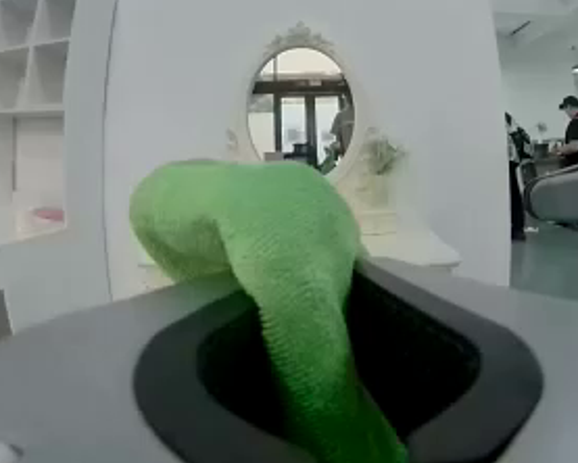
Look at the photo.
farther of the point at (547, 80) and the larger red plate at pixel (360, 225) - not in view
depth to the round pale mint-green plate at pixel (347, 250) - no round pale mint-green plate visible
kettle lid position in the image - not found
